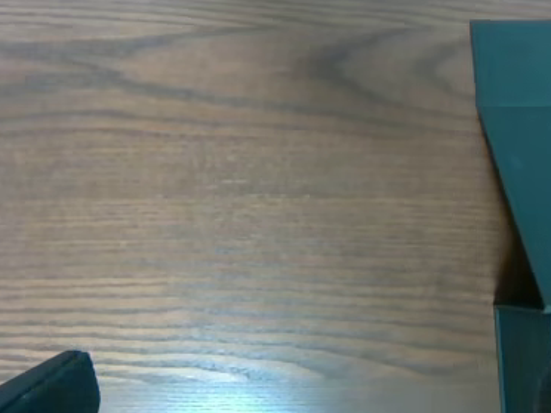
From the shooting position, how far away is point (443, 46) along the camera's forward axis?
0.403 metres

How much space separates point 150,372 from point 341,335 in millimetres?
150

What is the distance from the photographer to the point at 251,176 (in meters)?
0.394

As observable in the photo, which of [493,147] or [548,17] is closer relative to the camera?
[493,147]

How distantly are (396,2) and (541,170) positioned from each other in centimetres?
18.9

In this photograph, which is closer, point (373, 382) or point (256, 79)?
point (373, 382)

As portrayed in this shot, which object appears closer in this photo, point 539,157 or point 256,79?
point 539,157

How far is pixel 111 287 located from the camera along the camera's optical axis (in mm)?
387

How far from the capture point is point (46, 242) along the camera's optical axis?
0.393m

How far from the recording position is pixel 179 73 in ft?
1.337

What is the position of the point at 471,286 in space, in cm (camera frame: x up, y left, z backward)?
(-6.5, -15.8, -37.6)

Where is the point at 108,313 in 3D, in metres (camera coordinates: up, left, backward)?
(-0.083, 0.129, -0.384)

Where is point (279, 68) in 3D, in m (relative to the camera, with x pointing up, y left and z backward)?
(0.116, -0.004, -0.405)

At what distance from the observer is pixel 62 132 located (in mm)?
404

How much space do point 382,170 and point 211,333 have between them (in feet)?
0.620

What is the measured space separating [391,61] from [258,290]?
0.727 ft

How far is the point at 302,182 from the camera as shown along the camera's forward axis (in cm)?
39.2

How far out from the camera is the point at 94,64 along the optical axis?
41.1 cm

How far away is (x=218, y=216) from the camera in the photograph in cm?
39.1

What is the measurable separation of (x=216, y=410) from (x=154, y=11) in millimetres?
330

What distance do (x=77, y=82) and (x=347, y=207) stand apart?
0.245 meters
